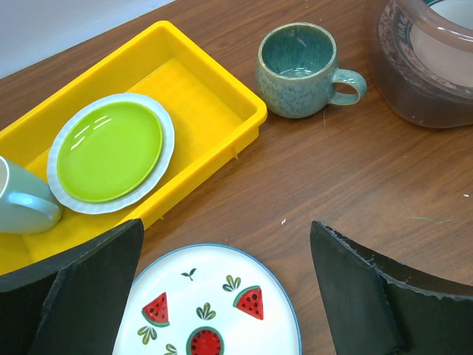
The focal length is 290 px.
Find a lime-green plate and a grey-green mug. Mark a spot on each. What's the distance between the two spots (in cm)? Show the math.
Lime-green plate: pixel (111, 151), depth ≈ 38.6 cm
Grey-green mug: pixel (298, 72), depth ≈ 41.9 cm
Gap in the image plane ≈ 28.4 cm
Depth gap = 41.9 - 38.6 = 3.3 cm
Distance = √(gap in the image plane² + depth gap²) = √(28.4² + 3.3²) = 28.6 cm
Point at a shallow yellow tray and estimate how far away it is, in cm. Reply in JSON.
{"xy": [217, 115], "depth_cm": 42.3}
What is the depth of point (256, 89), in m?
0.433
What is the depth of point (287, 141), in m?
0.392
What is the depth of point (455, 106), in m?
0.320
